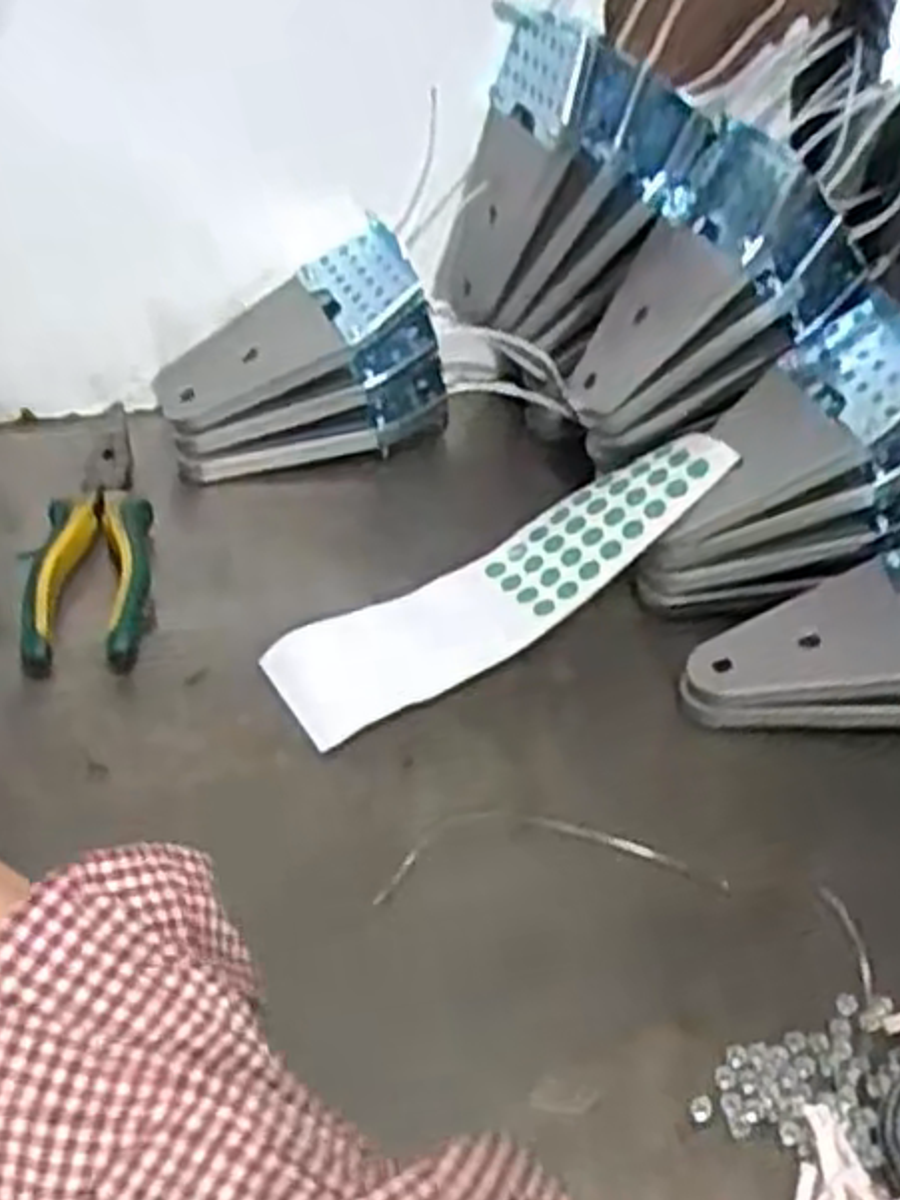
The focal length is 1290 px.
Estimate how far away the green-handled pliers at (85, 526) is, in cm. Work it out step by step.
Opposite edges: (119, 407), (114, 672)
Real size parallel to the image plane ≈ 12.3 cm
Apparent size = √((119 − 114)² + (672 − 407)²) = 265 px
Depth = focal length × real size / apparent size = 1290 × 12.3 / 265 = 59.9 cm
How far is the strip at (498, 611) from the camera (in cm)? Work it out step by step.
Opposite edges: (273, 690), (738, 456)
Real size parallel to the image plane ≈ 22.9 cm
Apparent size = √((738 − 273)² + (690 − 456)²) = 521 px
Depth = focal length × real size / apparent size = 1290 × 22.9 / 521 = 56.7 cm
